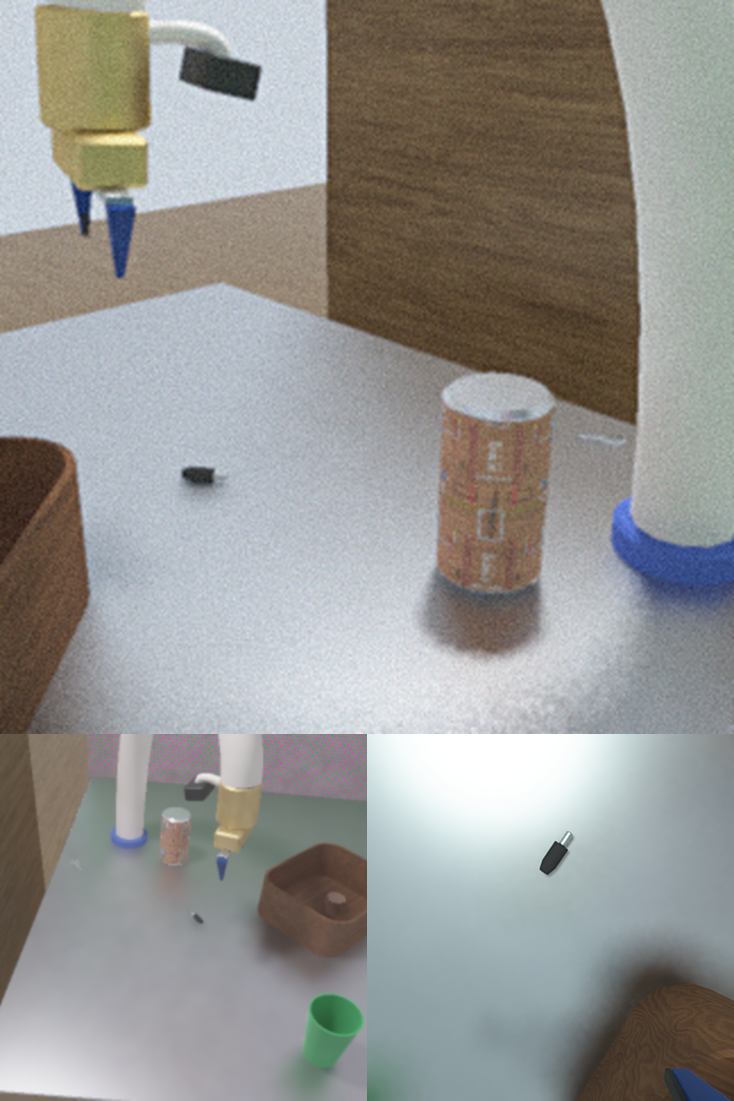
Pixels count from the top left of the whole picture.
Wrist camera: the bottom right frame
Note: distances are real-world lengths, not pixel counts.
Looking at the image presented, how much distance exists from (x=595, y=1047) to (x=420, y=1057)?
0.151m

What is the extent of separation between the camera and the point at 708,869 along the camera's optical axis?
0.275m

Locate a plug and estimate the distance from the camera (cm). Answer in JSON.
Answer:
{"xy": [555, 854], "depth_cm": 26.2}

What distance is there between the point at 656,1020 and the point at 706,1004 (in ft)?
0.123

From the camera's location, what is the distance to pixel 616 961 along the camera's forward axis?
29.4 cm

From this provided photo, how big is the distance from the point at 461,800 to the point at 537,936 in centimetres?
11.6

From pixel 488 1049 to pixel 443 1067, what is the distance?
44 mm

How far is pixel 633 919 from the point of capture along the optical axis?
285mm

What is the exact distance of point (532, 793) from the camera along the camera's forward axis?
26.3 cm

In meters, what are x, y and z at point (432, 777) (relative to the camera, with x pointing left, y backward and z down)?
(0.084, -0.261, -0.100)

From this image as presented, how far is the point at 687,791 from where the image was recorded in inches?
10.31

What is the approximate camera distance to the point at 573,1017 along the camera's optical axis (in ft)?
1.006

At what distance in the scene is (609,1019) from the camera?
0.307 meters

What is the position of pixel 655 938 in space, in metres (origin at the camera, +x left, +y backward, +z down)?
(-0.082, -0.289, 0.016)

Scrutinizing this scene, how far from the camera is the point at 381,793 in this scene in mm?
264
